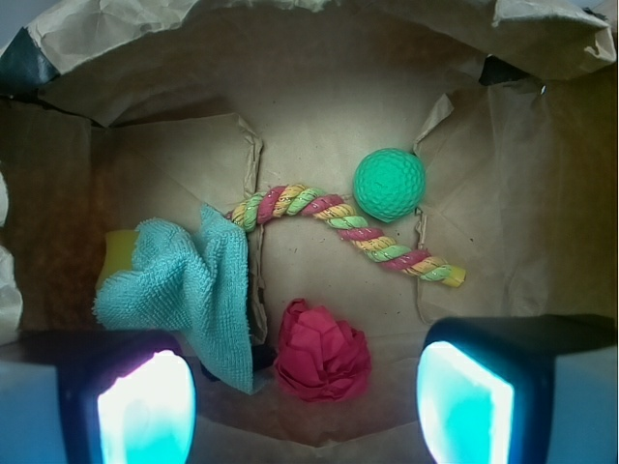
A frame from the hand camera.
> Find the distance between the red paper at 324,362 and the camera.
18.0 centimetres
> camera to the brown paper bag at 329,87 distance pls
19.5 centimetres
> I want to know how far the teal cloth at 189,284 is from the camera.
14.6 centimetres
